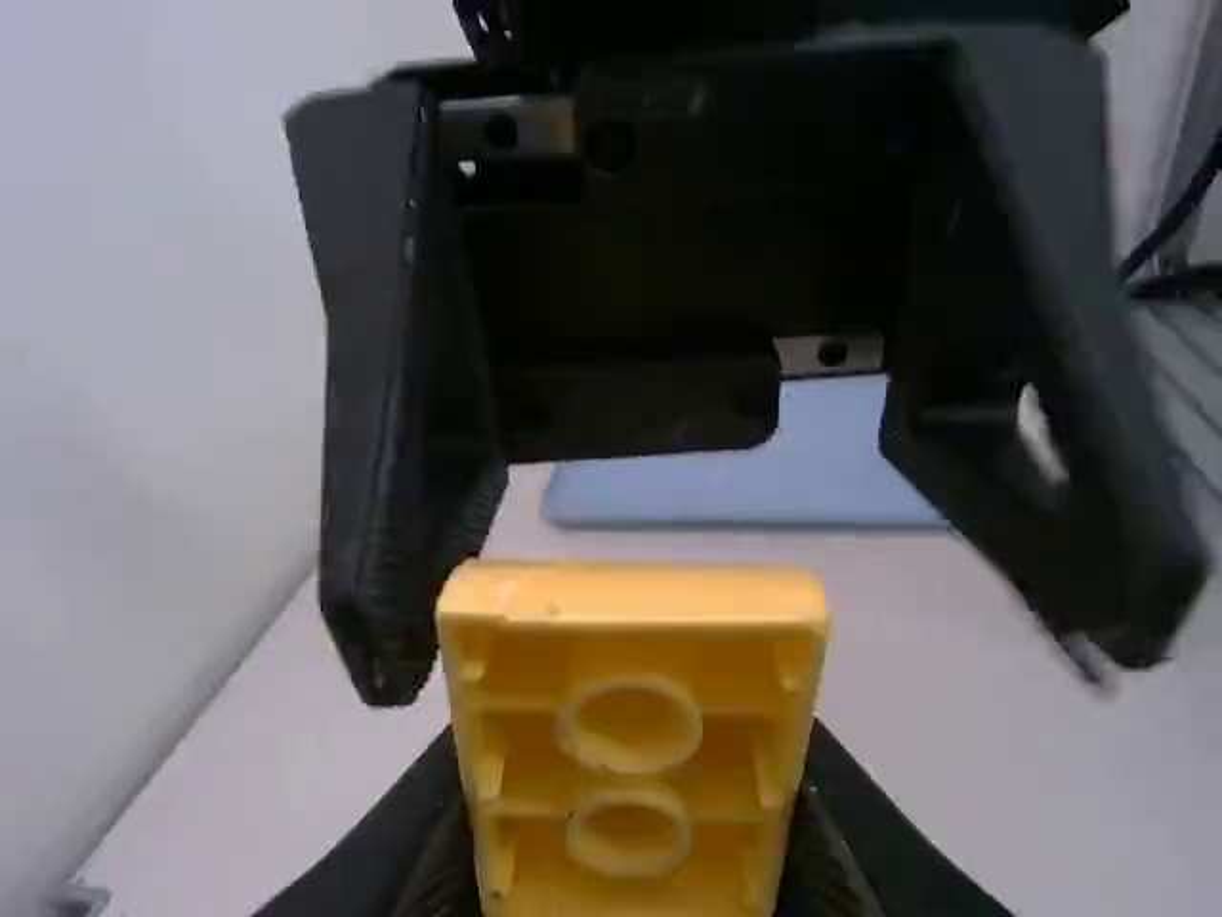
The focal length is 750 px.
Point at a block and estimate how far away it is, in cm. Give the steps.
Location: (631, 719)
Endpoints: (453, 738), (808, 738)
Span in pixels = 808 - 453 = 355 px
Physical span ≈ 3.3 cm
Depth = focal length · physical span / span in pixels = 750 · 3.3 / 355 = 7.0 cm
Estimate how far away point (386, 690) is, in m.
0.066
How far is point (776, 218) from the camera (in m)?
0.121
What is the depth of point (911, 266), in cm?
11.7
